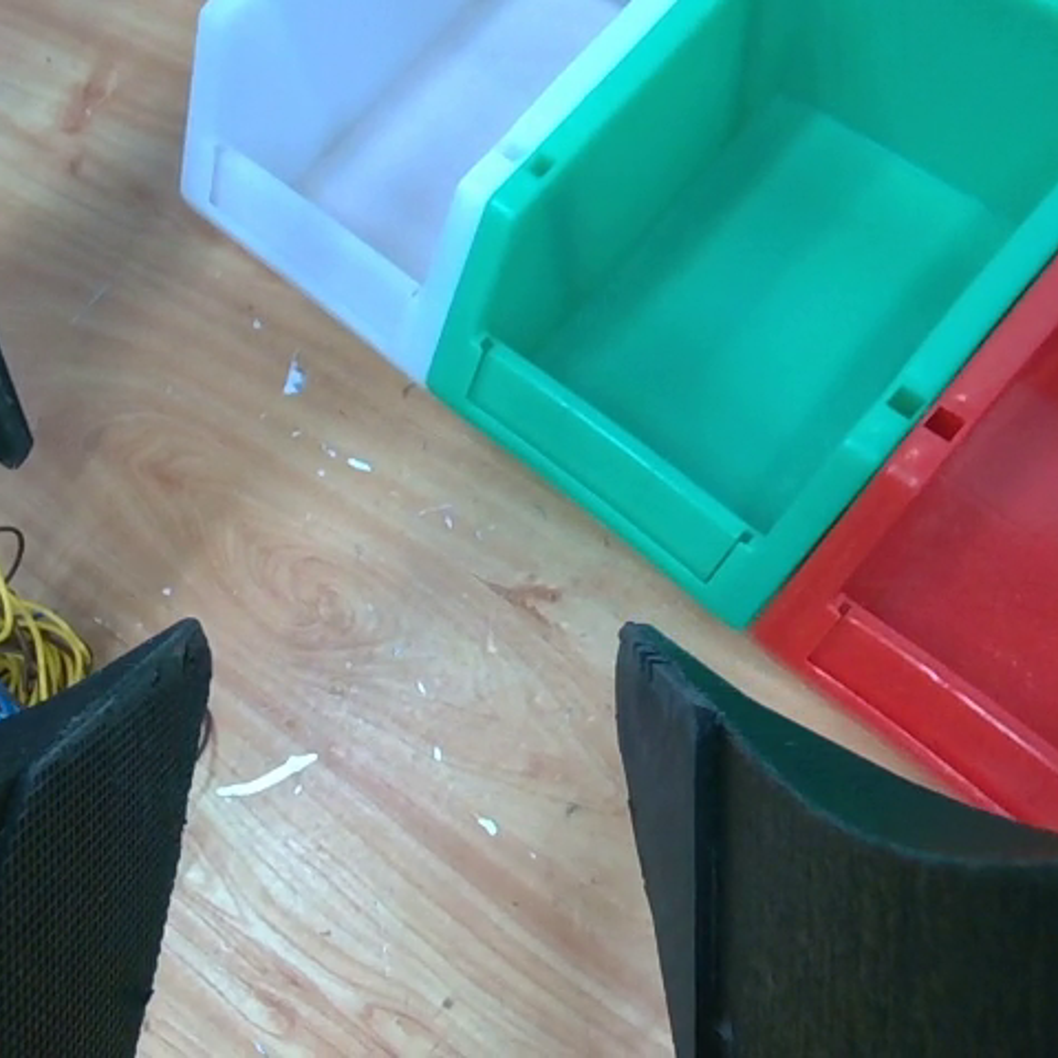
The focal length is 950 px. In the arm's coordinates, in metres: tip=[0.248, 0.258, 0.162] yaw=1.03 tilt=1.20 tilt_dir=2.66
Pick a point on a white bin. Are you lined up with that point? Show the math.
White bin: at (373, 104)
Where the gripper would land if lowered vertically: (514, 745)
Error right in the image ≈ -0.048 m
Error up in the image ≈ 0.242 m
Image right, in the arm's axes = (cos(yaw), sin(yaw)) = (cos(1.03), sin(1.03)) = (0.515, 0.857)
Image up, in the arm's axes = (-sin(yaw), cos(yaw)) = (-0.857, 0.515)
Move = error right * image right + error up * image up = -0.048 * (0.515, 0.857) + 0.242 * (-0.857, 0.515) = (-0.232, 0.083) m
Target = tip + move = (0.248, 0.258) + (-0.232, 0.083) = (0.016, 0.341) m
Distance to move = sqrt((-0.232)^2 + 0.083^2) = 0.246 m
Lined up (within 0.02 m)? 0.246 >= 0.02, so no
